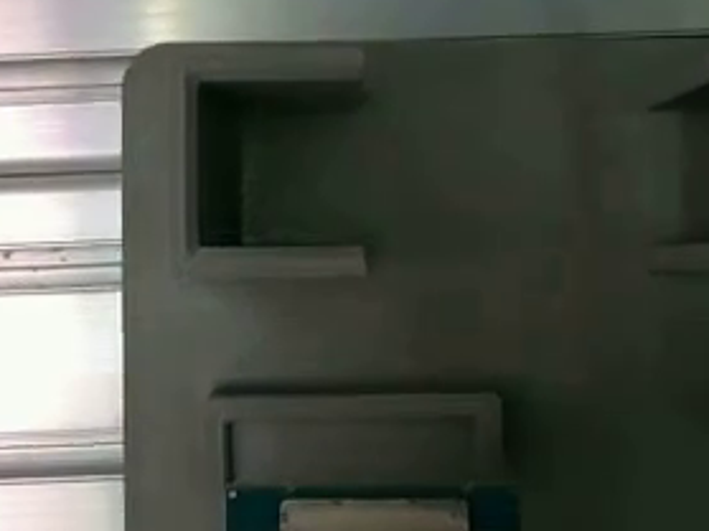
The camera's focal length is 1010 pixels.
**Guess how far the grey fixture plate located at (649, 415) is from the lens. No need to be exact.**
21 centimetres

**Guess how far point (661, 100) is from the lens. No need to be exact.**
20 centimetres

**Guess how far point (64, 232) is from the lens. No need to be exact.**
21 centimetres

**Guess how far point (351, 166) is from the lens. No need to be exact.**
21 centimetres

**Guess how far point (260, 16) is from the lens. No need to be exact.**
21 centimetres

**Guess how far point (260, 445) is from the lens. No need to be exact.**
19 centimetres

